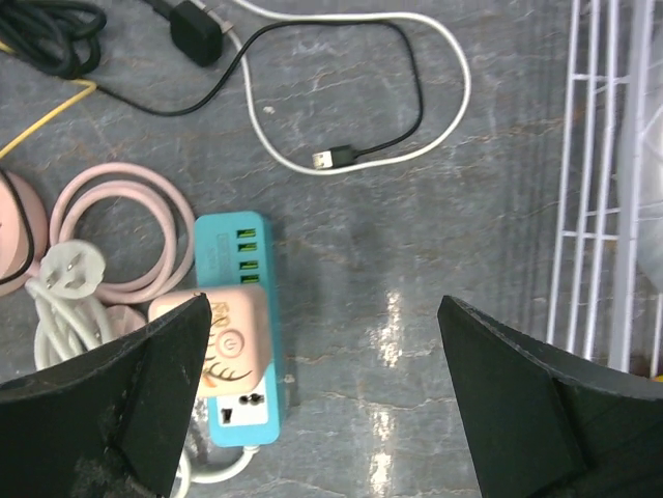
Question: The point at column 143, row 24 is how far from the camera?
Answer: 311 millimeters

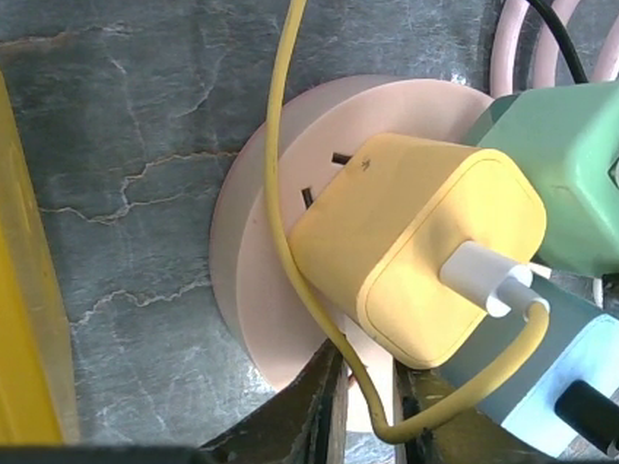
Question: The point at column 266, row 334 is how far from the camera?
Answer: 144 millimeters

